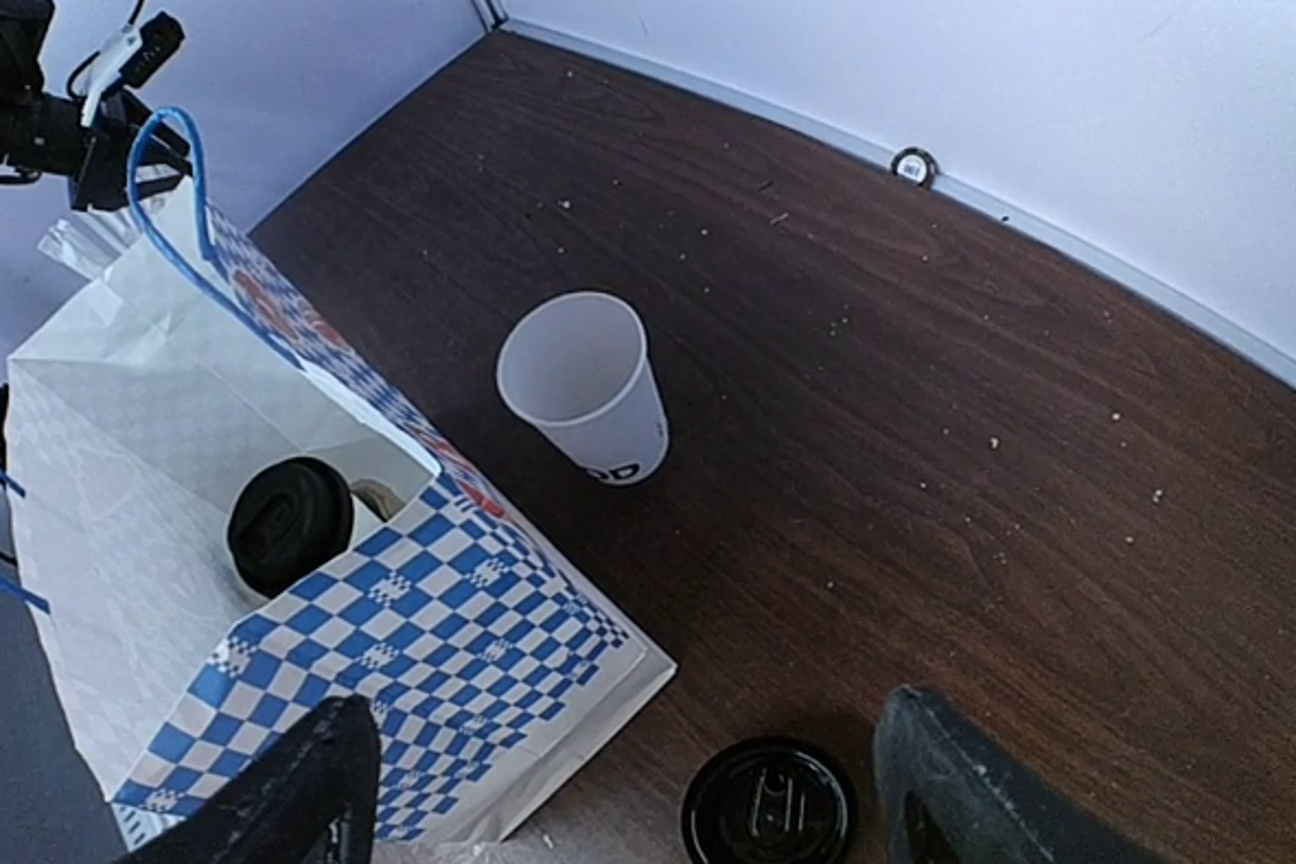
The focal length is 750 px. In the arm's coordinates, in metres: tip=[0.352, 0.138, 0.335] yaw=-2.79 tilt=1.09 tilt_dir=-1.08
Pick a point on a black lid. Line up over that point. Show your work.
Black lid: pixel (771, 803)
Spot straight below the gripper: (790, 799)
Gap right in the picture ≈ -0.010 m
Gap up in the picture ≈ -0.001 m
Picture right, in the arm's axes = (cos(yaw), sin(yaw)) = (cos(-2.79), sin(-2.79)) = (-0.939, -0.344)
Picture up, in the arm's axes = (-sin(yaw), cos(yaw)) = (0.344, -0.939)
Move = gap right × picture right + gap up × picture up = -0.010 × (-0.939, -0.344) + (-0.001) × (0.344, -0.939) = (0.009, 0.004) m
Goal = tip + move = (0.352, 0.138) + (0.009, 0.004) = (0.361, 0.142) m
Length of the move = √(0.009² + 0.004²) = 0.010 m
Lined up already (within 0.02 m)? 0.010 < 0.02, so yes
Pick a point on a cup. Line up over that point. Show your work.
Cup: pixel (572, 362)
Spot straight below the gripper: (790, 799)
Gap right in the picture ≈ -0.099 m
Gap up in the picture ≈ 0.258 m
Picture right, in the arm's axes = (cos(yaw), sin(yaw)) = (cos(-2.79), sin(-2.79)) = (-0.939, -0.344)
Picture up, in the arm's axes = (-sin(yaw), cos(yaw)) = (0.344, -0.939)
Move = gap right × picture right + gap up × picture up = -0.099 × (-0.939, -0.344) + 0.258 × (0.344, -0.939) = (0.182, -0.208) m
Goal = tip + move = (0.352, 0.138) + (0.182, -0.208) = (0.534, -0.070) m
Length of the move = √(0.182² + (-0.208)²) = 0.276 m
Lined up already (within 0.02 m)? 0.276 ≥ 0.02, so no
